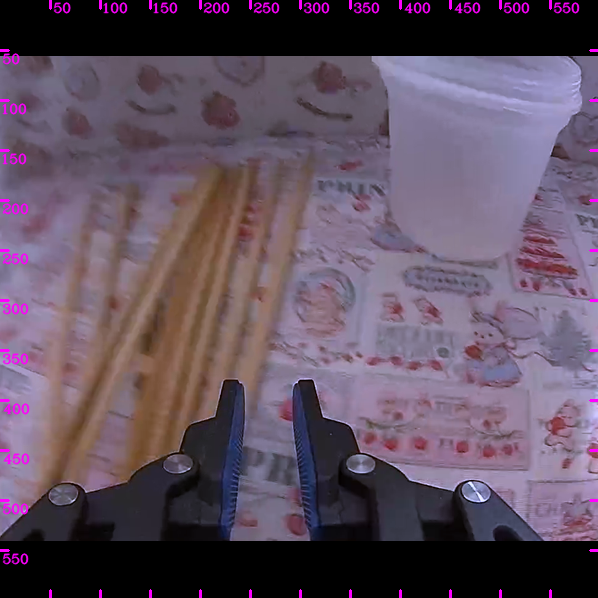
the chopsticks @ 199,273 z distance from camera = 7.3 inches
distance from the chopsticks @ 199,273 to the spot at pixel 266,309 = 1.7 inches
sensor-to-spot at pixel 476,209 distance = 6.1 inches
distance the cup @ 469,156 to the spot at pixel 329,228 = 3.5 inches
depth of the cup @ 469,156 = 5.2 inches
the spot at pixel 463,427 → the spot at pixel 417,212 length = 4.0 inches
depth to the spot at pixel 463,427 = 5.1 inches
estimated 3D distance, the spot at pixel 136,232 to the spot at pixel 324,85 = 6.3 inches
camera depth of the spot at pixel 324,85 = 9.0 inches
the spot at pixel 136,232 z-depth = 8.6 inches
